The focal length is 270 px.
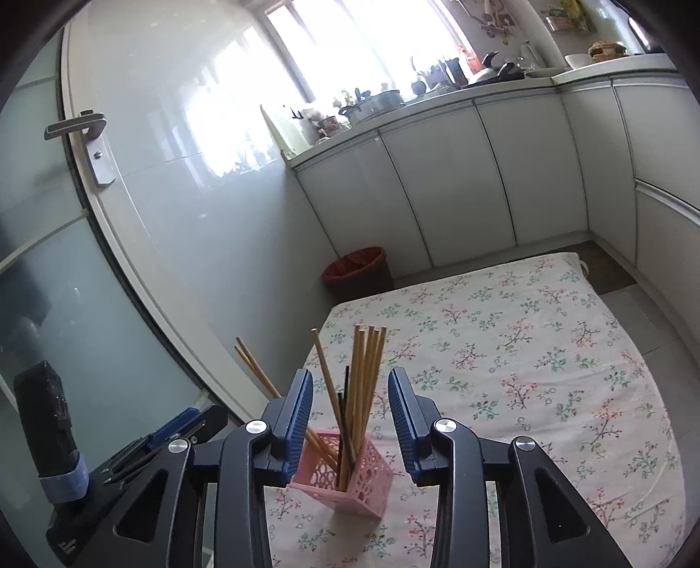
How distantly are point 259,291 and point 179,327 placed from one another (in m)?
0.375

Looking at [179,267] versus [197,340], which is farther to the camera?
[179,267]

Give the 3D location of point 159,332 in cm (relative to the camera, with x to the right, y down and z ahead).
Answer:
(-29.6, 3.9, 33.7)

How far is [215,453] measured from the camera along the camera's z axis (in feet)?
0.236

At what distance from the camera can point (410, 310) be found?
559 millimetres

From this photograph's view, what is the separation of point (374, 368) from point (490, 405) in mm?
197

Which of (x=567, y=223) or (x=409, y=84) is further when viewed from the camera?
(x=409, y=84)

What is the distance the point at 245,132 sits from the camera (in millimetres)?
776

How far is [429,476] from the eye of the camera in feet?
0.233

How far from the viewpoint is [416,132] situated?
0.837 meters

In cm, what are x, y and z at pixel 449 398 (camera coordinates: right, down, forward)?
(13.8, 12.9, 34.9)

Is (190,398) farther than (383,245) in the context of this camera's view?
No

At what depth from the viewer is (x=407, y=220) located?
1.055m

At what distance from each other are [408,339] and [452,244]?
73.6cm

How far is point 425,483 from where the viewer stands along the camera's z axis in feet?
0.235

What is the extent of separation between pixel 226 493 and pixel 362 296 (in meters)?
0.932

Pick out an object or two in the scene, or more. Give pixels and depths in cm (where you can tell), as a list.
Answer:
- handle [78,127]
- glass door [65,261]
- holder [353,487]: 20.4 cm

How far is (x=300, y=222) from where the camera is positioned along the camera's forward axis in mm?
1009
